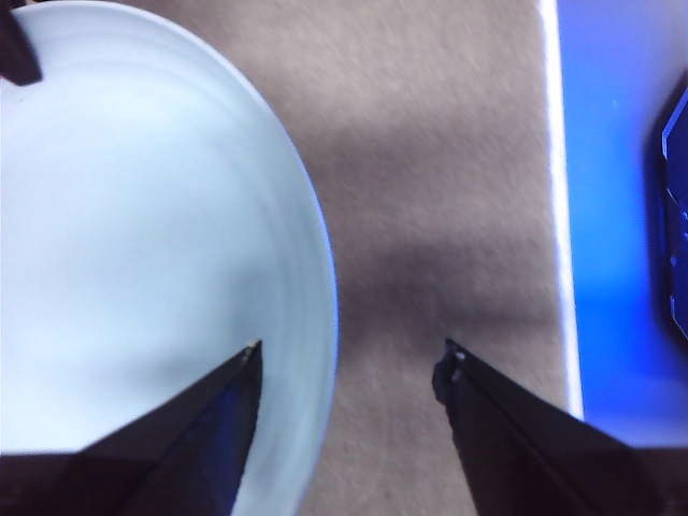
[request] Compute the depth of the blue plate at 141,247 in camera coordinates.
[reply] ~19.4 centimeters
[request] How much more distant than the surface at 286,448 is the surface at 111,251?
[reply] ~2.6 centimeters
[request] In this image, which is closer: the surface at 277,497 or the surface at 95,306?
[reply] The surface at 277,497
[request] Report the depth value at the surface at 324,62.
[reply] ~26.5 centimeters
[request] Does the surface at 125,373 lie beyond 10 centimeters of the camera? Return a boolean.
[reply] True
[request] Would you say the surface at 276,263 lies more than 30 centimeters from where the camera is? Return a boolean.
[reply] False
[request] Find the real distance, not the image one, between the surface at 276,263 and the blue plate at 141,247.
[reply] ~5.9 centimeters
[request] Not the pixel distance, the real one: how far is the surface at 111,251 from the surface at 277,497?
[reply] ~11.4 centimeters
